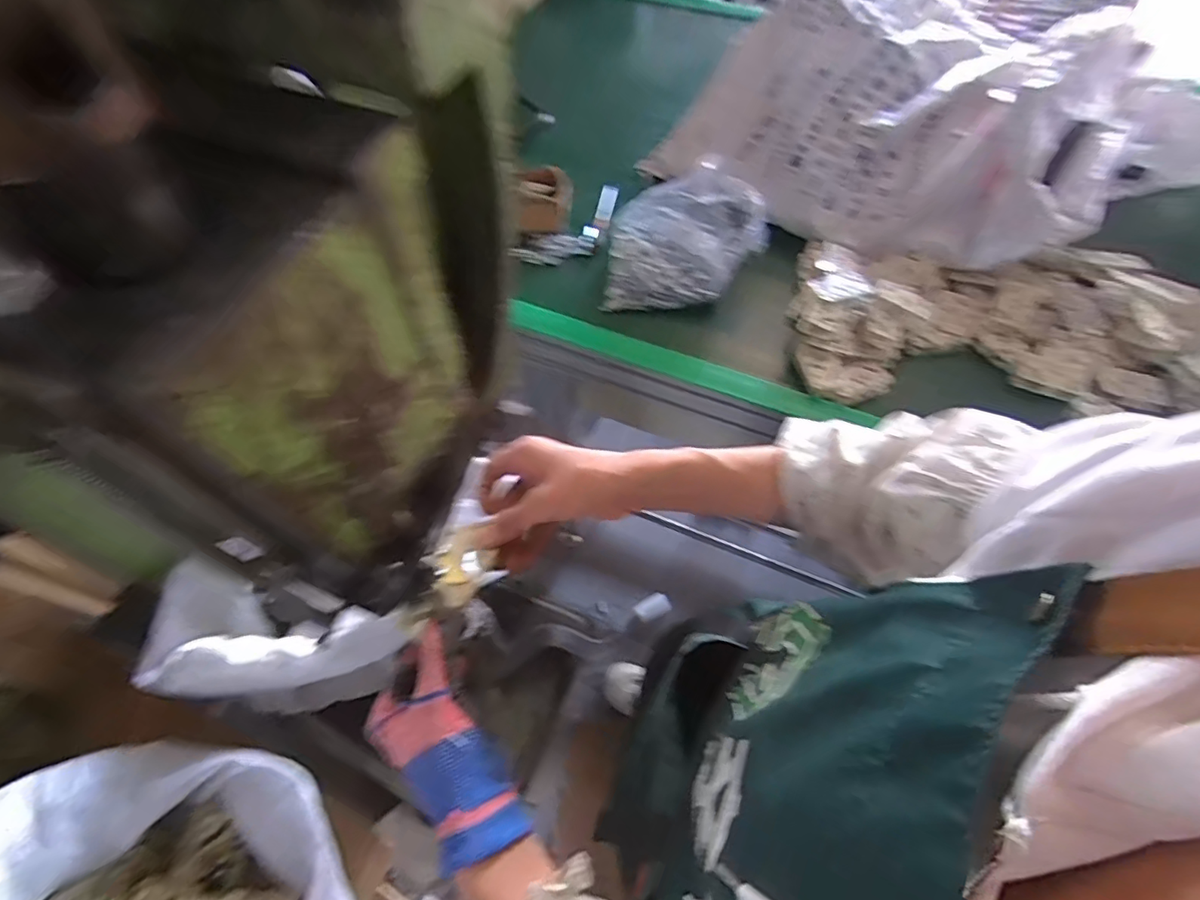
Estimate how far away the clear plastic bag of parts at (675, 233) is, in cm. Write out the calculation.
Edges: (608, 233), (769, 233)
Physical size: about 23.6 cm
Size in pixels = 769 - 608 = 161 px
Focal length: about 570 px
Distance = focal length * physical size / size in pixels = 570 * 23.6 / 161 = 83.6 cm
